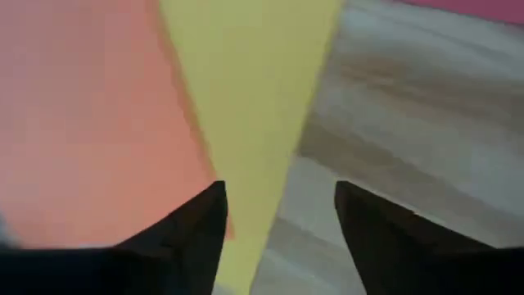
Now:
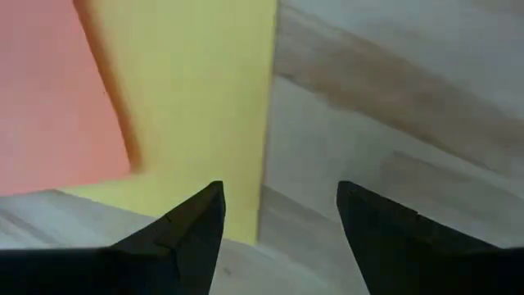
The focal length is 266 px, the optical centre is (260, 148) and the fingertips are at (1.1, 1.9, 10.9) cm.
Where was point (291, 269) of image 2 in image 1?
[309, 281]
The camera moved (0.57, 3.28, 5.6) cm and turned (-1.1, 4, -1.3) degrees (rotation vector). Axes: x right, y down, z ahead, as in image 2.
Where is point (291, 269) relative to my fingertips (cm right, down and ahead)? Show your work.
In image 1: (309, 281)
Lens distortion: small, but the point shifts too little to triangulate reliably
Depth by eye ≈ 12.3 cm
Right of the camera = (x - centre x) × depth / focal length = (291 - 260) × 12.3 / 266 = 1.4 cm
Down from the camera = (y - centre y) × depth / focal length = (269 - 148) × 12.3 / 266 = 5.6 cm
Offset = (right, down, depth) - fingertips = (1.4, 5.6, 12.3) - (1.1, 1.9, 10.9) = (0.3, 3.7, 1.4) cm
If I closed now, would that point be between the fingertips? no
